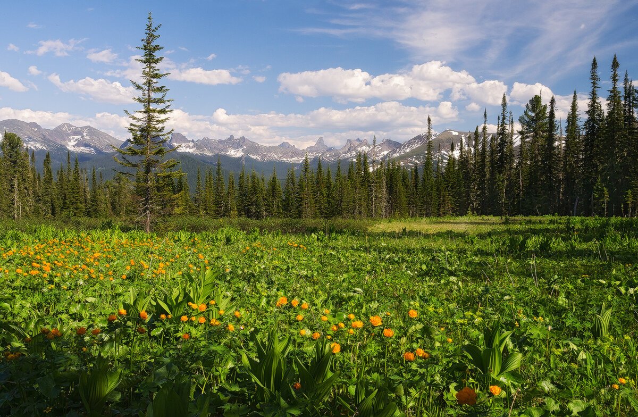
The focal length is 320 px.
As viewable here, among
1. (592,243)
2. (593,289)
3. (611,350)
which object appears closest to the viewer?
(611,350)

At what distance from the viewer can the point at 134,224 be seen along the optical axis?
22938mm

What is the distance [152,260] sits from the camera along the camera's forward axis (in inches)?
282

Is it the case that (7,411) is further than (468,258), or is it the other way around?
(468,258)

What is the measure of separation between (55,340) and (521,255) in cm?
924

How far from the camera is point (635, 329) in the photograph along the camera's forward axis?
144 inches

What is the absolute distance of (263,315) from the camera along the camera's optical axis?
400cm

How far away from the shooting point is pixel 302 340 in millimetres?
3242

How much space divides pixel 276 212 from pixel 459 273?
243 feet

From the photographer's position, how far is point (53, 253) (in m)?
7.05

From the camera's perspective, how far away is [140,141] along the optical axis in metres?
21.0

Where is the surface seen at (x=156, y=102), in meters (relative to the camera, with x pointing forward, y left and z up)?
(21.30, 10.79, 7.02)

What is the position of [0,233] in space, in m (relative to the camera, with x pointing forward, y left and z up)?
(12.90, 12.76, -1.01)

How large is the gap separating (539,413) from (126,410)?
2619 mm

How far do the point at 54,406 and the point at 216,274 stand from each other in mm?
2511

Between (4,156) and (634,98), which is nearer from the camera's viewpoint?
(634,98)

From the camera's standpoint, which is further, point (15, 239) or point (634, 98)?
point (634, 98)

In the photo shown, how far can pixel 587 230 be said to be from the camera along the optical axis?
43.7 ft

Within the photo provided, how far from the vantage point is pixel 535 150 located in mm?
55094

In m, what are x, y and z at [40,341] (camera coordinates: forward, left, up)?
(2.60, 2.26, -1.08)

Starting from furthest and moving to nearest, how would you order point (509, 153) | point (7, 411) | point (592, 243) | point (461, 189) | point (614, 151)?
point (461, 189), point (509, 153), point (614, 151), point (592, 243), point (7, 411)

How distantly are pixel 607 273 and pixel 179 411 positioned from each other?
730cm

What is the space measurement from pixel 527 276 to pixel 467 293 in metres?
1.78
